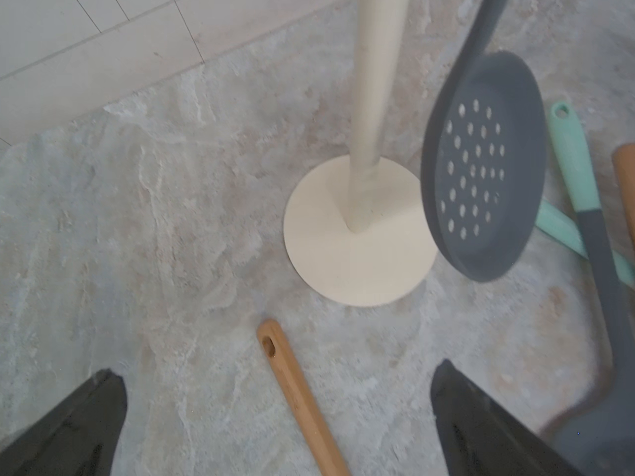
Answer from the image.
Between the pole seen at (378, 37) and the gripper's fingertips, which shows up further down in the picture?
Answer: In the picture, the gripper's fingertips appear further down.
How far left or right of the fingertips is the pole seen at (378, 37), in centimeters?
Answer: The sideways correction needed to align the end effector with the pole seen at (378, 37) is 3.9 cm to the right.
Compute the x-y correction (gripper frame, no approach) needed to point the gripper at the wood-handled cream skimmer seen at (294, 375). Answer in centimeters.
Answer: The in-plane displacement from the gripper axis to the wood-handled cream skimmer seen at (294, 375) amounts to 1.1 cm to the right and 14.0 cm down.
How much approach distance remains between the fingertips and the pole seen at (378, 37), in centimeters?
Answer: Ignoring sideways offset, the pole seen at (378, 37) is ahead of the fingertips along the gripper's axis by 8.1 cm.
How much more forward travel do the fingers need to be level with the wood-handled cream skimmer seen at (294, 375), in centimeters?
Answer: Moving straight along its axis, the tool tip reaches the level of the wood-handled cream skimmer seen at (294, 375) after 10.3 cm.
